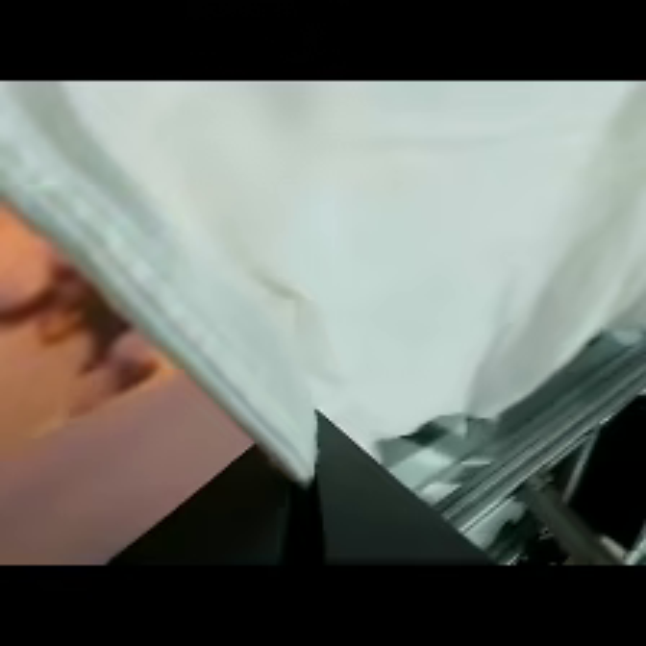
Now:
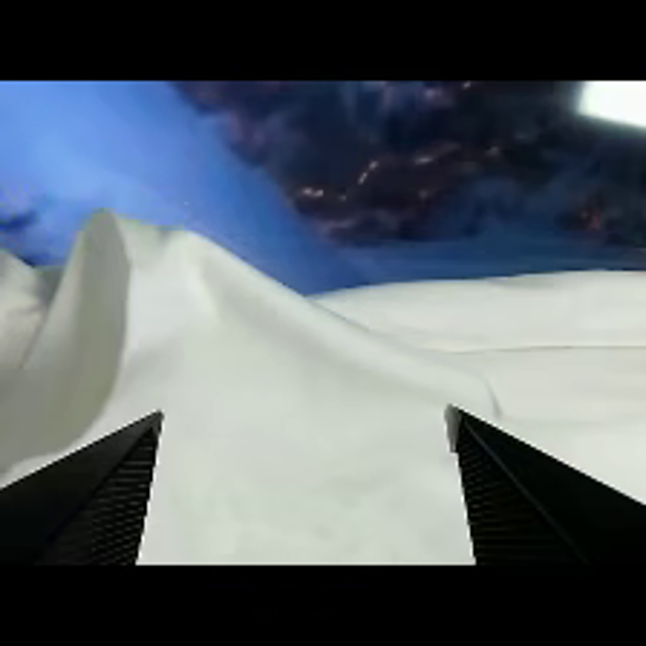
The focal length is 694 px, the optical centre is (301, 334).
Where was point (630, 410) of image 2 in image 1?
out of view
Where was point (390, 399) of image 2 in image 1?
out of view
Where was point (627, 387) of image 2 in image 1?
out of view
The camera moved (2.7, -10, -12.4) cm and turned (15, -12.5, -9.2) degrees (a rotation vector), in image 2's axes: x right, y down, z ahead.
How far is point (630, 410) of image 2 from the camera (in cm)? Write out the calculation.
In image 1: out of view, so can't triangulate
Estimated depth ≈ 45.4 cm
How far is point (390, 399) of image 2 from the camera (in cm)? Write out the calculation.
In image 1: out of view, so can't triangulate
Estimated depth ≈ 34.2 cm
